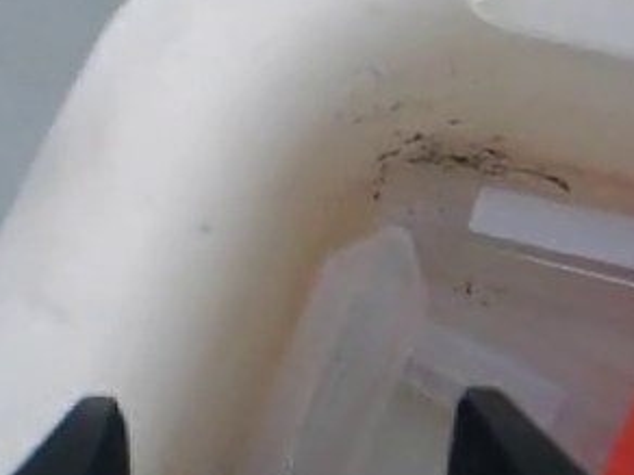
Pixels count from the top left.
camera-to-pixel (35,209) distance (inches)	8
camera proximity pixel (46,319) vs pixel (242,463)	pixel (46,319)
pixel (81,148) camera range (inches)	8
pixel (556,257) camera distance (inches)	12
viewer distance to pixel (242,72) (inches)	9
